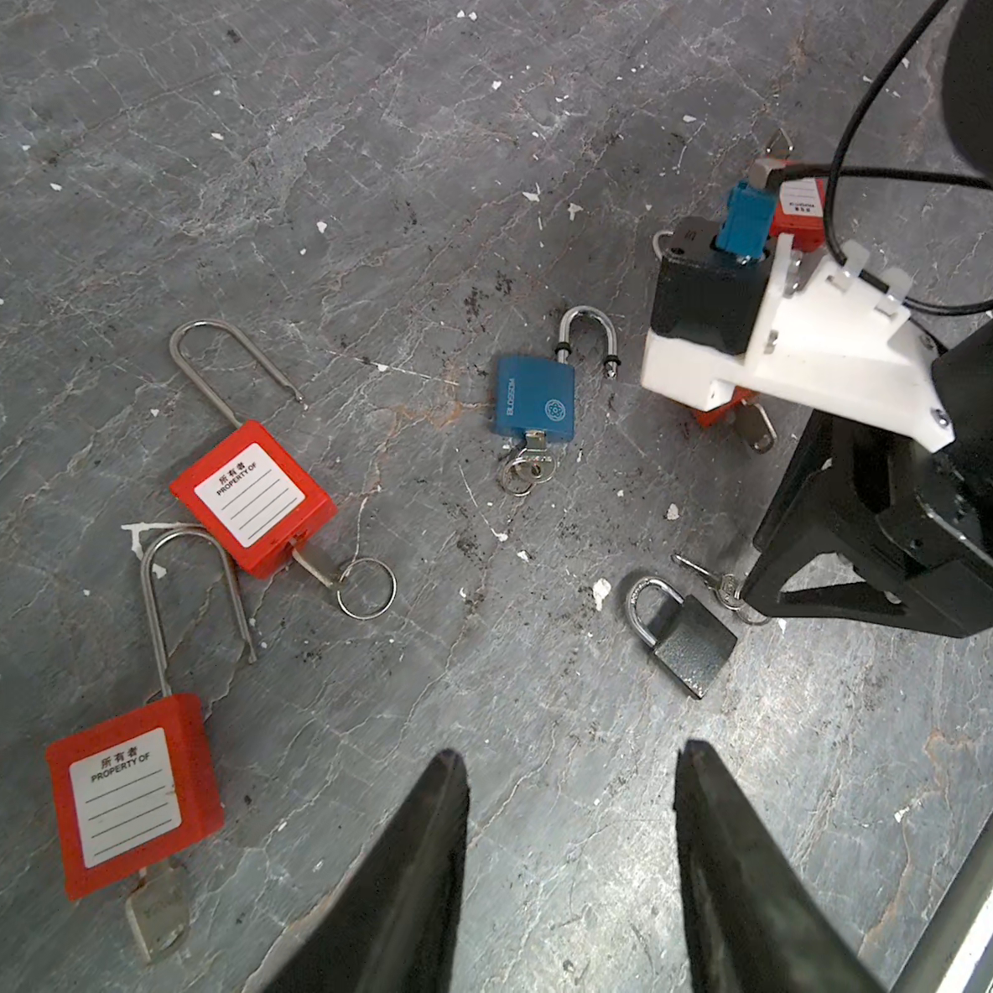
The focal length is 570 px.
1. Quick one: is the grey padlock located at (694, 645) under 0.014 m wide? (Y/N)
N
2. how far is it the blue padlock located at (532, 379) to the grey padlock located at (694, 645)
0.133 m
